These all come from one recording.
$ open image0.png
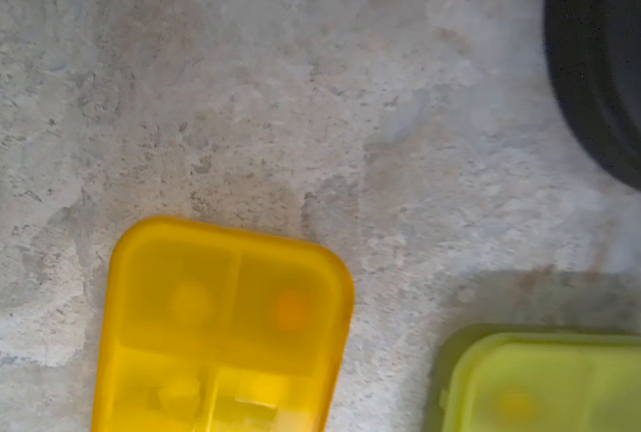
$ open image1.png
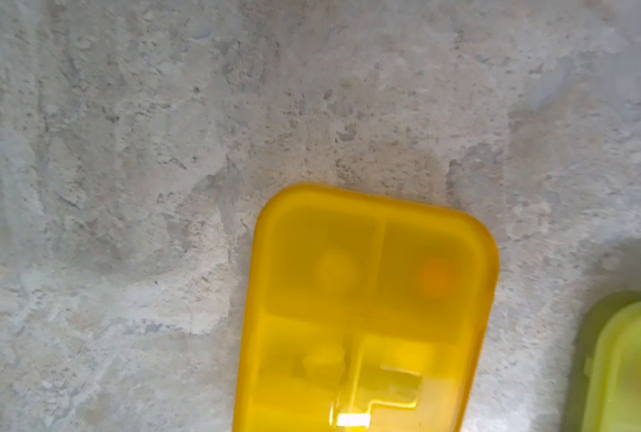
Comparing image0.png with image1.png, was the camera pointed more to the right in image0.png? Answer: yes
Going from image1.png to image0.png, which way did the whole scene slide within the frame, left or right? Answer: left
